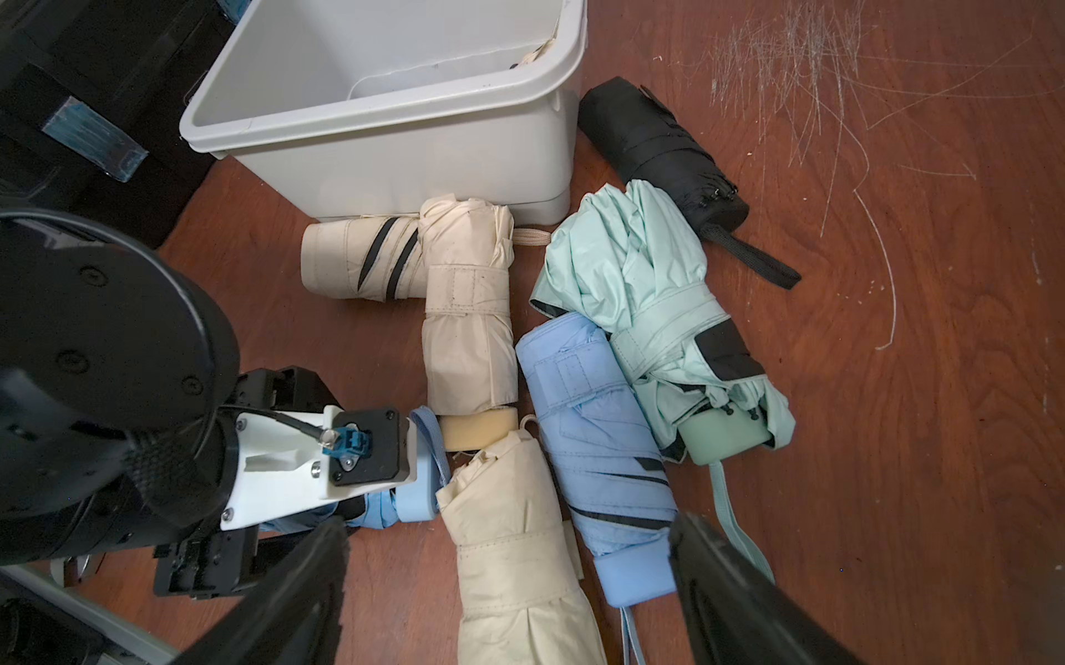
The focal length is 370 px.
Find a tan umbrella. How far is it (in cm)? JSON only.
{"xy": [463, 229], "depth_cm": 25.3}
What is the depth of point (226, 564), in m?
0.182
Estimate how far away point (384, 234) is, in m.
0.312
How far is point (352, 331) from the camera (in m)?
0.339
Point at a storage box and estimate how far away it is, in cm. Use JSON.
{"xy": [375, 105], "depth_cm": 21.3}
